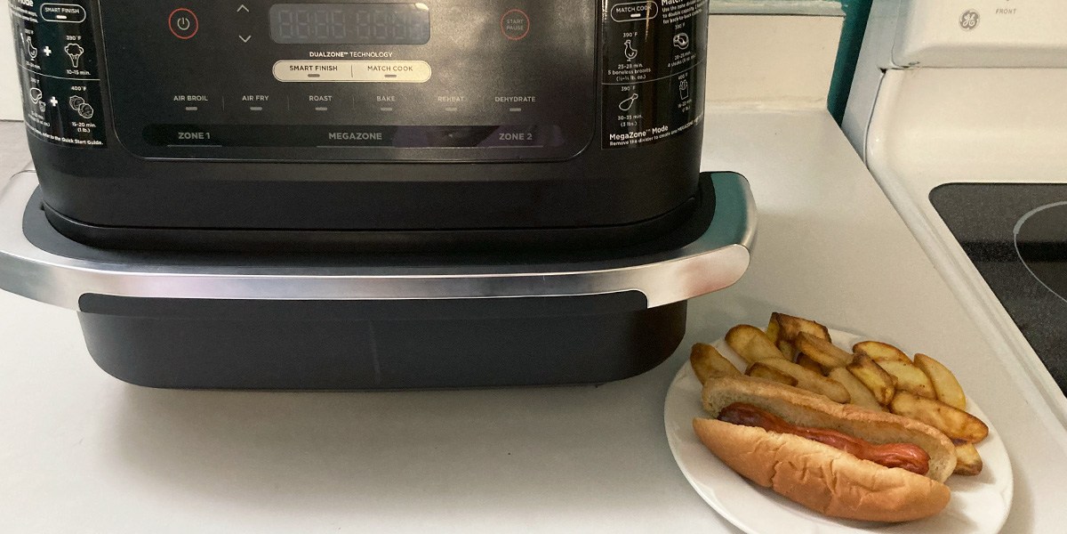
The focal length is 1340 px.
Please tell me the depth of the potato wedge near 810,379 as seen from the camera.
About 80.1 centimetres
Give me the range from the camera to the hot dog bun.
About 72.2 centimetres
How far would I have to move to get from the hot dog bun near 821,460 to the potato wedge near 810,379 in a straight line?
About 8.8 centimetres
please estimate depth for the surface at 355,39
About 71.9 centimetres
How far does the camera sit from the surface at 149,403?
About 83.8 centimetres
